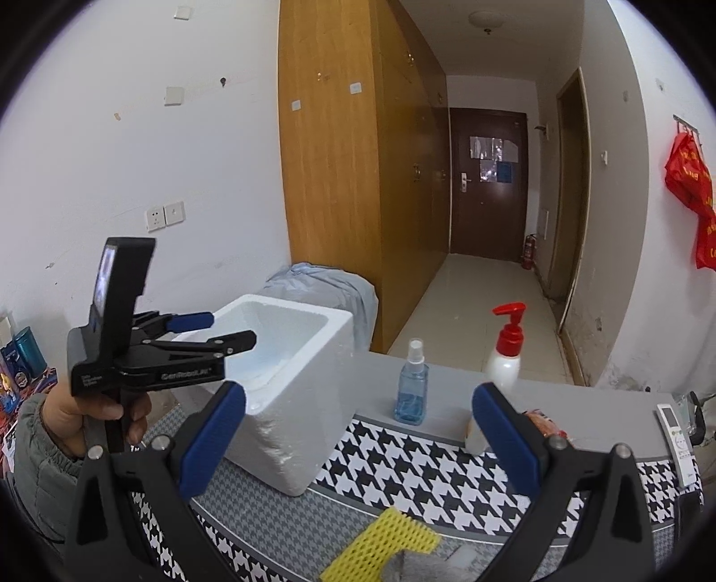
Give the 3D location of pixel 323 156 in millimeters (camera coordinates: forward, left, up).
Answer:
(1266, 179, 765)

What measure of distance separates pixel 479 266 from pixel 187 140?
319.6 cm

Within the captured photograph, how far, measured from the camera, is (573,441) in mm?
265

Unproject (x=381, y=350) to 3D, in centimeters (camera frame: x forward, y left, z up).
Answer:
(163.3, -13.9, -27.3)

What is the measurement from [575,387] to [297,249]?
60.10 inches

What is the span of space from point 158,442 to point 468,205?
3793 millimetres

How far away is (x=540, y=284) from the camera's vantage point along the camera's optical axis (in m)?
2.533

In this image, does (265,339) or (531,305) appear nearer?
(265,339)

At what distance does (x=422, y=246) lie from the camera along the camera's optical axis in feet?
7.056

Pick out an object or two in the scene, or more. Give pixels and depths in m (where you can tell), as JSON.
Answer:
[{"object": "remote control", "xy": [678, 441]}, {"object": "blue spray bottle", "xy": [412, 390], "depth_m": 0.327}, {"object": "mat", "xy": [425, 475], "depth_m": 0.277}, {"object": "grey cloth", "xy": [412, 567]}, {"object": "yellow mesh sponge", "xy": [389, 537]}]

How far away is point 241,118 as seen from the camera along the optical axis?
1039 mm

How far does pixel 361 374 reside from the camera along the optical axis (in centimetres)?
45.8

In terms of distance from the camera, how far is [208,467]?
0.228 ft

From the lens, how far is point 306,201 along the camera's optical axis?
142.6 cm

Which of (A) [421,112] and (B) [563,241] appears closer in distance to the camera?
(A) [421,112]

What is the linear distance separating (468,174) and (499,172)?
0.428m

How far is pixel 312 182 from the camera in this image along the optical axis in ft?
4.458

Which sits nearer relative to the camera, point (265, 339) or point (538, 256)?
point (265, 339)
